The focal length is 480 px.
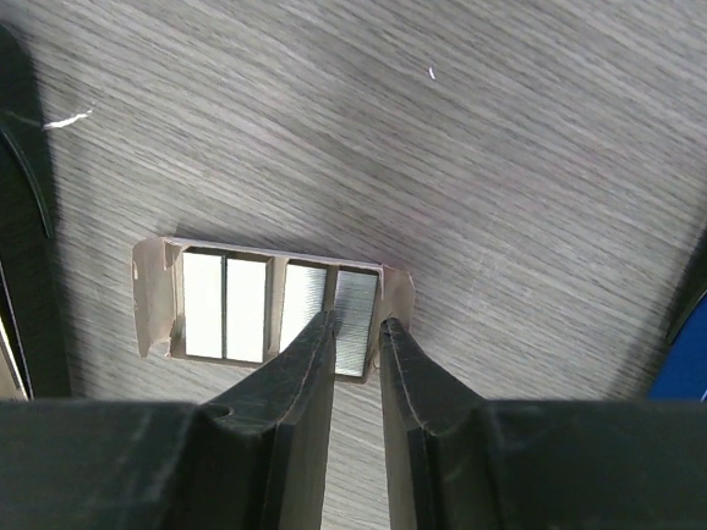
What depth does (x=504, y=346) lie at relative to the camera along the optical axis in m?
0.158

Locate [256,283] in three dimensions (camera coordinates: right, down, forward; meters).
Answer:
(-0.031, 0.006, 0.152)

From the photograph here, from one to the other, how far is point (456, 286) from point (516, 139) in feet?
0.156

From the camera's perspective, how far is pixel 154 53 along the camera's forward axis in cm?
13.5

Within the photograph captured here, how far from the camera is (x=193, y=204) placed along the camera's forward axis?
0.490 feet

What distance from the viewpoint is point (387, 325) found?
13.3 centimetres

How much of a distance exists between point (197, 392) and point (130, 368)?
0.083 ft

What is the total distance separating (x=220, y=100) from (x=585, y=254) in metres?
0.118

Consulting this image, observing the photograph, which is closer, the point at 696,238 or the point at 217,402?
the point at 217,402

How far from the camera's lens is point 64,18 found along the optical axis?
5.28 inches

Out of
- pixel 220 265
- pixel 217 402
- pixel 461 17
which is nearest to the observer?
pixel 217 402

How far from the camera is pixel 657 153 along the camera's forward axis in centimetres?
13.4

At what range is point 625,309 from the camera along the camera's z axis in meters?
0.150

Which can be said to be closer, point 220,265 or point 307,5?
point 307,5

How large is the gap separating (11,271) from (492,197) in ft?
0.459

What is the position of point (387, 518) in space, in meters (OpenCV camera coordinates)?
(0.013, 0.100, 0.187)

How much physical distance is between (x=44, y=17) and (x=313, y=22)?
2.97 inches

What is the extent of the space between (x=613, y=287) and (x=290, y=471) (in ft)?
0.406

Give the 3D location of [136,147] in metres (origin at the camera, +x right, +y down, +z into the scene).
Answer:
(-0.065, -0.035, 0.145)

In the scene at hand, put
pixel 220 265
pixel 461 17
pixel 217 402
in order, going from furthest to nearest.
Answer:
pixel 220 265
pixel 461 17
pixel 217 402

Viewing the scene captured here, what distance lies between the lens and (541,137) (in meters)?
0.135

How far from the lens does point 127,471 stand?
0.031 meters
